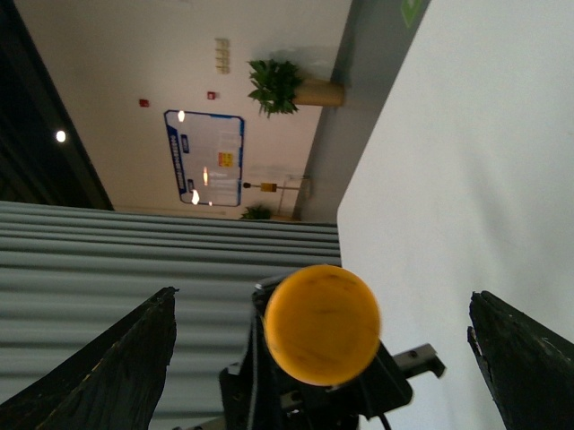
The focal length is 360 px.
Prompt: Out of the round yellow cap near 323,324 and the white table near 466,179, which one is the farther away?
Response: The white table.

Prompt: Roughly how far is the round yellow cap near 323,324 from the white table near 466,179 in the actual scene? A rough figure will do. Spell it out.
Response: Thirty-five centimetres.

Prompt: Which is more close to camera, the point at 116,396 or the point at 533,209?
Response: The point at 116,396.

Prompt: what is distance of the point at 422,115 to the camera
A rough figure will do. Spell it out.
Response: Fifty-one centimetres.

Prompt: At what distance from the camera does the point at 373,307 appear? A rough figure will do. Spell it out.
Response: Thirteen centimetres.

